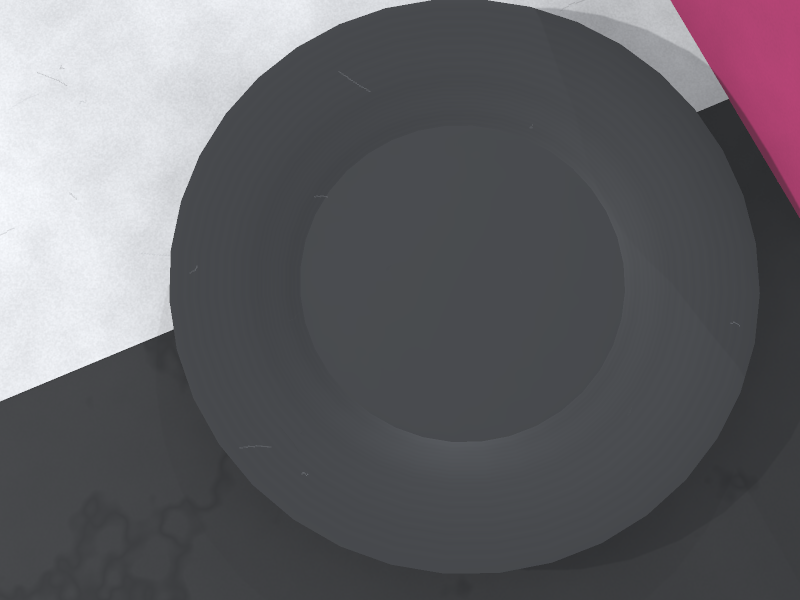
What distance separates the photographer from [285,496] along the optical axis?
13.53 inches

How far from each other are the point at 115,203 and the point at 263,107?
5.8 cm

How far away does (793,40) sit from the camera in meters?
0.330

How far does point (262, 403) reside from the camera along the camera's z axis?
0.352 m

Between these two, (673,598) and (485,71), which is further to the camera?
(485,71)

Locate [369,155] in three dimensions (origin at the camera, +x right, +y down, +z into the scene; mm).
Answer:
(-10, -47, 377)

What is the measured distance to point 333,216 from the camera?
0.372m

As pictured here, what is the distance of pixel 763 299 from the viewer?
372mm

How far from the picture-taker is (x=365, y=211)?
37.3cm

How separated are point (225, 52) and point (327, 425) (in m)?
0.131

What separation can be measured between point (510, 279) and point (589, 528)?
8.1cm

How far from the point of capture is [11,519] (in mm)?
356

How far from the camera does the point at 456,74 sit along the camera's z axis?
1.234ft

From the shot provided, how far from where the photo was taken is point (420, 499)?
347mm

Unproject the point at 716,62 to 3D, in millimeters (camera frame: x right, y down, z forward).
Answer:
(104, -78, 382)

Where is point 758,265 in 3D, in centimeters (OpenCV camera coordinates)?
(11.5, -1.1, 37.4)

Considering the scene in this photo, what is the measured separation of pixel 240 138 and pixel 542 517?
0.491 feet

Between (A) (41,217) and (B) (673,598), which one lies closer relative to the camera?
(B) (673,598)

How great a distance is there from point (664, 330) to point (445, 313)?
0.068 m

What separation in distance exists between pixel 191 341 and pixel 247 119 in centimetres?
7.3
